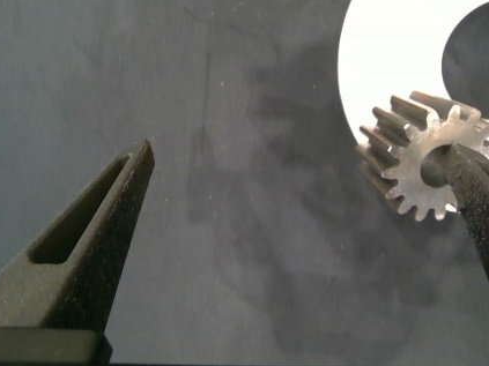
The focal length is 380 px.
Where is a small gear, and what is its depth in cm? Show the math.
Position in the image: (427, 122)
Endpoints: (385, 198), (455, 102)
Size in the image = √((455 − 385)² + (198 − 102)²) = 119 px
True size ≈ 3.9 cm
Depth = focal length × true size / size in the image = 380 × 3.9 / 119 = 12.5 cm
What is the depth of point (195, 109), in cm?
18.4
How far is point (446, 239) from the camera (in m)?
0.188
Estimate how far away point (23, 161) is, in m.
0.200
